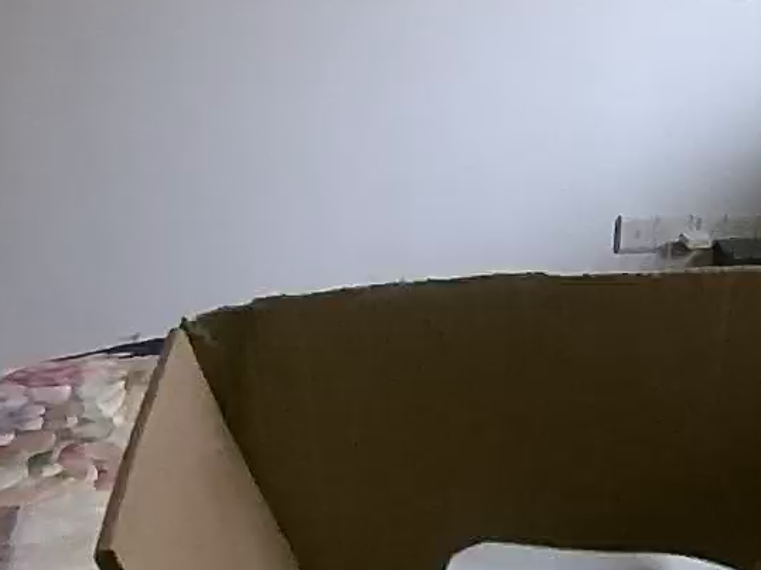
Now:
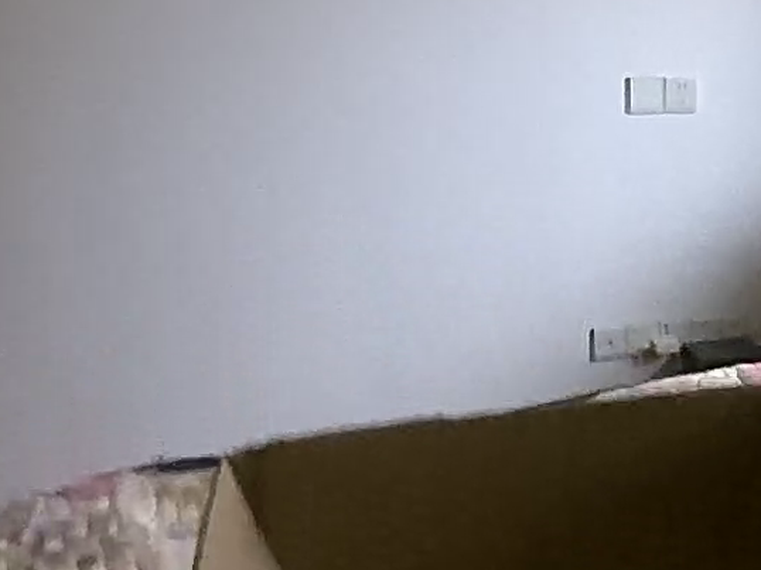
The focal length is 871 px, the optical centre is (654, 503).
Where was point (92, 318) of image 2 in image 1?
[72, 187]
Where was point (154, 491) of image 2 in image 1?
[124, 377]
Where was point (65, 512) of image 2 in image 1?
[20, 401]
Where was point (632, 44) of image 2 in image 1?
out of view
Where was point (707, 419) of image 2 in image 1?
out of view
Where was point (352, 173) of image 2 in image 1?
[368, 34]
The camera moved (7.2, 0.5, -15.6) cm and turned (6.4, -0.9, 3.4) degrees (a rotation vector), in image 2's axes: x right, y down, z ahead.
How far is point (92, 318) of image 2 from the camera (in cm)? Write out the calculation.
Same point in image 1: (72, 187)
Lens distortion: too large to triangulate
Estimated depth ≈ 161.3 cm
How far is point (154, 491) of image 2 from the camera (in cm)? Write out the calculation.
Same point in image 1: (124, 377)
Lens distortion: too large to triangulate
Estimated depth ≈ 105.7 cm
